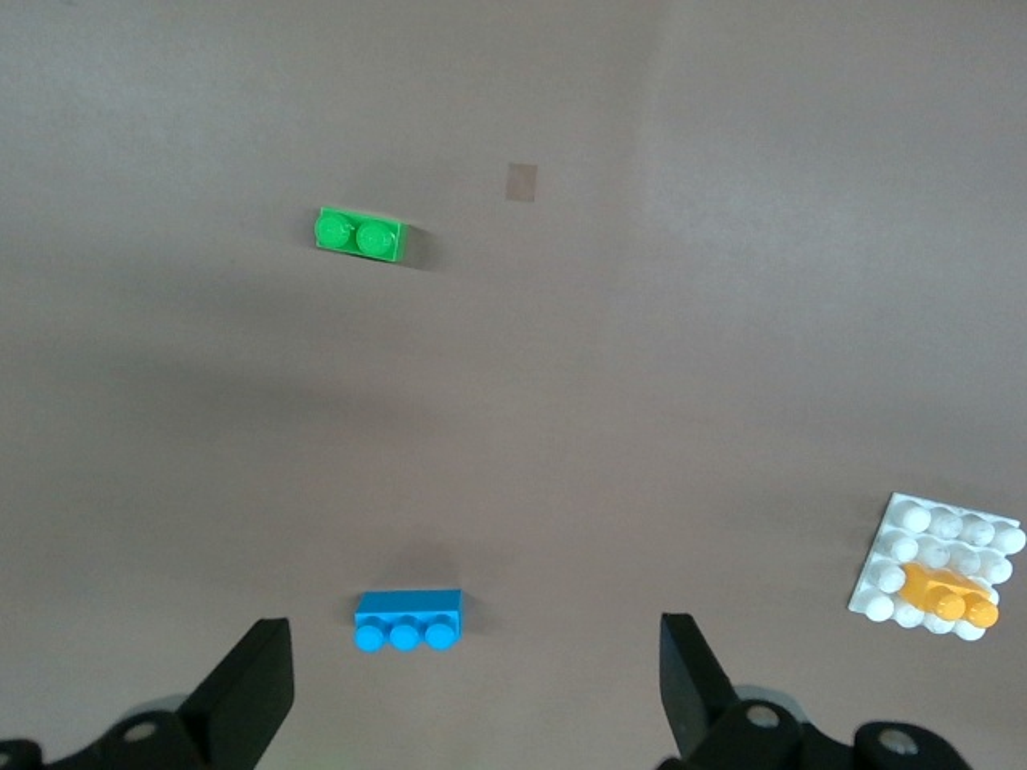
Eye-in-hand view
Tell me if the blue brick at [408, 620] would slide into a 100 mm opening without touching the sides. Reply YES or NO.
YES.
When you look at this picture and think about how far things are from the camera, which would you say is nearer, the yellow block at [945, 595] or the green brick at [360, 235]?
The green brick.
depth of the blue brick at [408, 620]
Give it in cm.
57.5 cm.
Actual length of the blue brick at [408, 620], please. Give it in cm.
10.0 cm.
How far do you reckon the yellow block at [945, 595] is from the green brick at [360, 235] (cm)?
60.5 cm.
